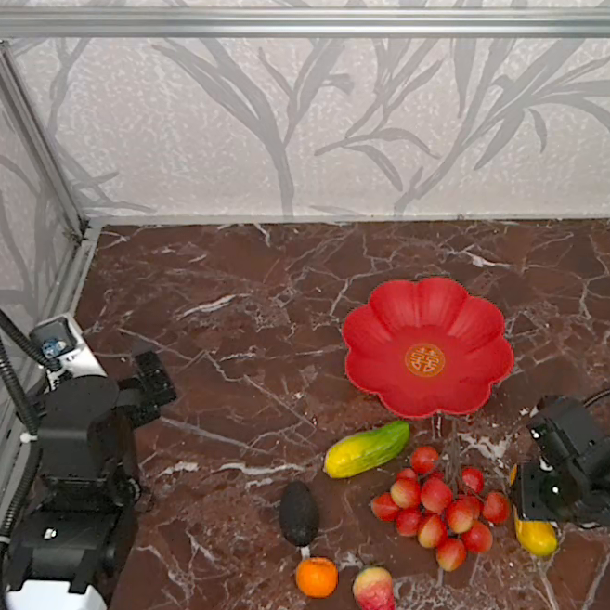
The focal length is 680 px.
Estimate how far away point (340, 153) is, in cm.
116.8
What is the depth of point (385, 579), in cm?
81.5
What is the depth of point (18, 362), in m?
1.10
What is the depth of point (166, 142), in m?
1.15
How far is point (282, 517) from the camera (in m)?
0.86
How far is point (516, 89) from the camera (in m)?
1.08
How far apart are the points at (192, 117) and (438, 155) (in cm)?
41.5
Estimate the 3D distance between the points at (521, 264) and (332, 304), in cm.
33.2
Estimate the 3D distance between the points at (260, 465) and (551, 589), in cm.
40.9
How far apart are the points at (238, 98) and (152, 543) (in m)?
0.66
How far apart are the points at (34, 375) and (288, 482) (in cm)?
45.9
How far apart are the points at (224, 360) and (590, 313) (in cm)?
59.3
